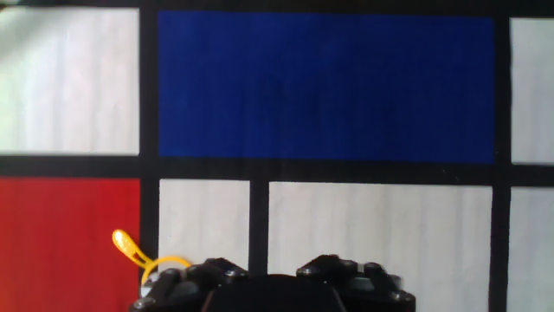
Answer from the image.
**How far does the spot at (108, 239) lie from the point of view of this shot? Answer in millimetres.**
about 423 mm

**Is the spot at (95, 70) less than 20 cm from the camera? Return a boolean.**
false

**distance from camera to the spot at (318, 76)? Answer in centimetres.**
about 42.1 cm

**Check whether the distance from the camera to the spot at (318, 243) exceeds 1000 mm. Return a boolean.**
false

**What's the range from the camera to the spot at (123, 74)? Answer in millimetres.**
about 418 mm

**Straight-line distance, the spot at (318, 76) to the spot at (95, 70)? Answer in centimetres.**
about 23.7 cm

